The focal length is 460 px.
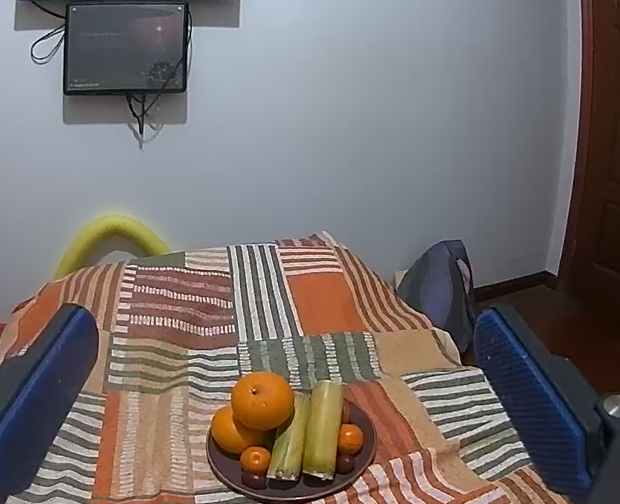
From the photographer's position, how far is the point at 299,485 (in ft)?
1.48

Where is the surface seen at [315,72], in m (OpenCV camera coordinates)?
(0.023, -0.621, 1.505)

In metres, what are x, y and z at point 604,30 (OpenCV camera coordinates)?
(1.445, -0.988, 1.669)

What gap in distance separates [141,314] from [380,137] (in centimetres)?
124.2

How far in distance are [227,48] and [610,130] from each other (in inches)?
69.53

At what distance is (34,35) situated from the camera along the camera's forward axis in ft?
3.71

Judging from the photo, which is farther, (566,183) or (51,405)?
(566,183)

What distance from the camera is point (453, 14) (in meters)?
1.62

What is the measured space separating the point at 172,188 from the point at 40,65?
60.8cm

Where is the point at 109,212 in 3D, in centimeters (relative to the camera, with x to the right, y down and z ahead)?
(-66.4, -11.7, 141.6)

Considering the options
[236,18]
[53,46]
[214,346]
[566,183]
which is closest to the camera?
[214,346]

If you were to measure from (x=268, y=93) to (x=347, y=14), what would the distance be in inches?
16.37

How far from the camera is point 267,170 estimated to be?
156.3 centimetres

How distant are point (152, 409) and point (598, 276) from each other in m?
2.17

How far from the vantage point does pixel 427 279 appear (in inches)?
67.59

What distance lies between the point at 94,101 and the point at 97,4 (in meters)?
0.31

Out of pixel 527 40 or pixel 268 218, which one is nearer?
pixel 268 218

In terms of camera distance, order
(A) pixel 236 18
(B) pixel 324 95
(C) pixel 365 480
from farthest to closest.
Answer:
(B) pixel 324 95, (A) pixel 236 18, (C) pixel 365 480

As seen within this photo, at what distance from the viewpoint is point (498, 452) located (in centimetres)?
48.4

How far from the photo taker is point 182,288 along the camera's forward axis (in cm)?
77.3

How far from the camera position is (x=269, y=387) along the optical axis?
0.47m

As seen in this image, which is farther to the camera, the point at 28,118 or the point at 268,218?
the point at 268,218

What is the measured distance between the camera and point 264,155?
60.70 inches
